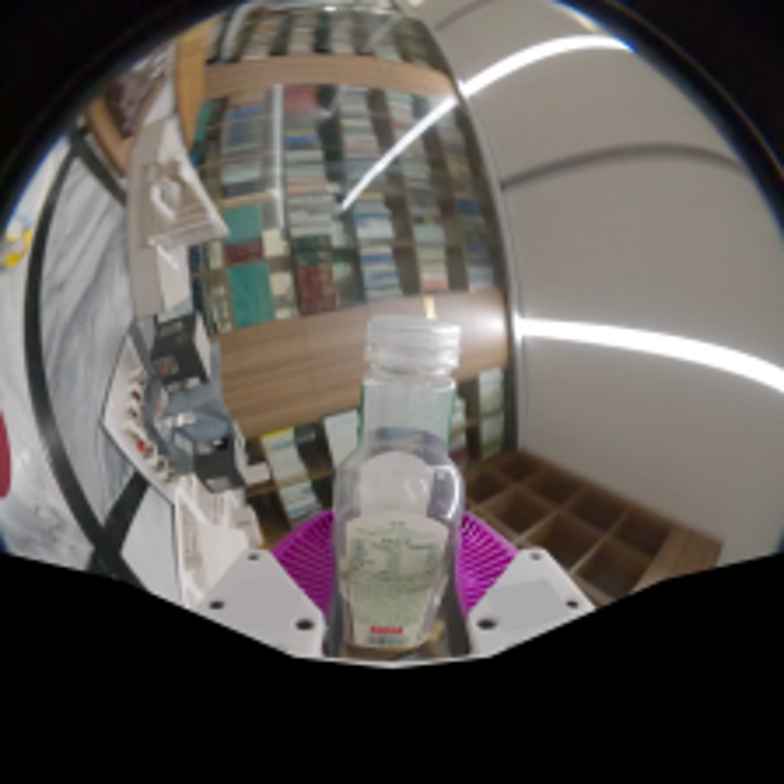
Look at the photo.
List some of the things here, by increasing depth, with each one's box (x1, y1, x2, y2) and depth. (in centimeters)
1. black box: [150, 312, 210, 392]; 43.2 cm
2. black box: [192, 430, 248, 494]; 49.4 cm
3. teal book: [224, 203, 262, 245]; 169.3 cm
4. dark red book: [224, 242, 262, 262]; 178.3 cm
5. teal book: [228, 262, 276, 329]; 183.0 cm
6. dark red book: [298, 266, 336, 315]; 204.4 cm
7. wooden compartment shelf: [525, 511, 602, 570]; 211.4 cm
8. wooden compartment shelf: [570, 490, 626, 532]; 227.8 cm
9. wooden compartment shelf: [480, 486, 553, 536]; 263.2 cm
10. wooden compartment shelf: [525, 469, 581, 504]; 272.8 cm
11. bookshelf: [189, 10, 514, 542]; 303.0 cm

